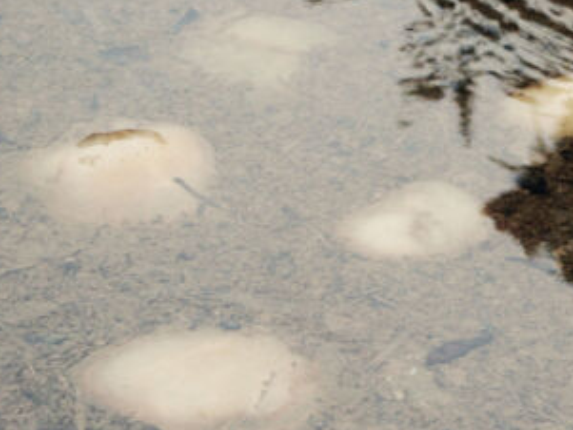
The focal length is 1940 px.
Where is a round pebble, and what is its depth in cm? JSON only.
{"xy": [202, 383], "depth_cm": 56.1}
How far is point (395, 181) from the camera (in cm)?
63.3
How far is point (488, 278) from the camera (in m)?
0.606
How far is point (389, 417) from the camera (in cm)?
56.2
